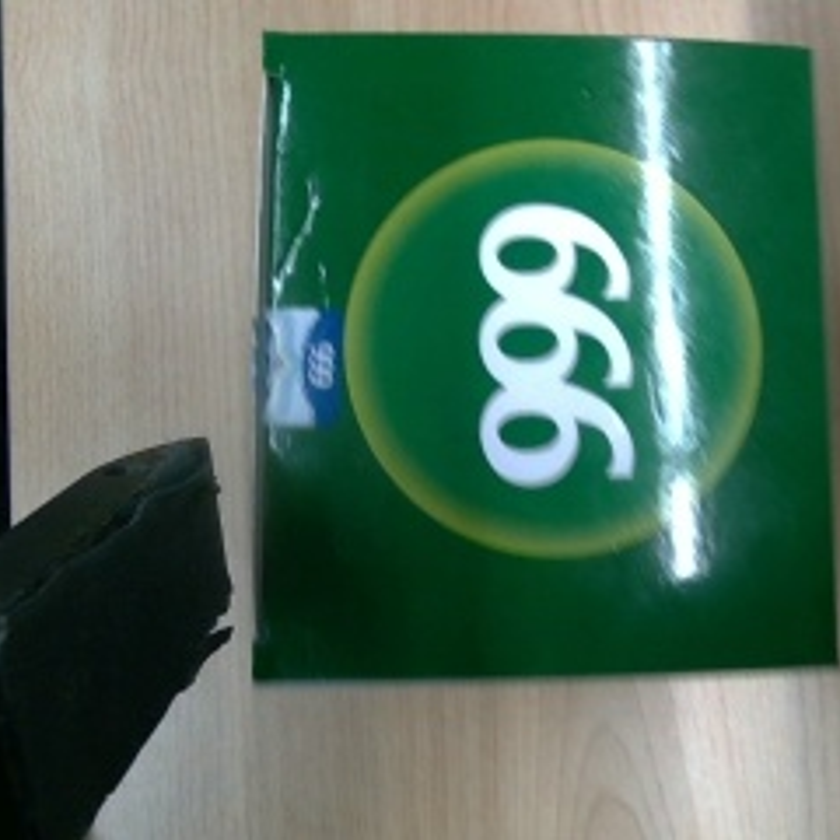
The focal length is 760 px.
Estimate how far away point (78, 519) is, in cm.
6.8
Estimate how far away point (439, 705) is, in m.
0.168
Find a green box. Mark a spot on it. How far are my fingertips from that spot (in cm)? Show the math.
Where the fingertips would meet: pixel (593, 477), depth ≈ 11.2 cm
Green box: pixel (544, 432), depth ≈ 9.8 cm
Forward = object depth − fingertip depth = 9.8 − 11.2 = -1.4 cm
Right of the fingertips ≈ -0.7 cm
Down from the fingertips ≈ -0.7 cm
Straight-line distance = √(forward² + right² + down²) = √((-1.4)² + (-0.7)² + (-0.7)²) = 1.7 cm
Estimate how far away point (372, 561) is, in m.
0.096
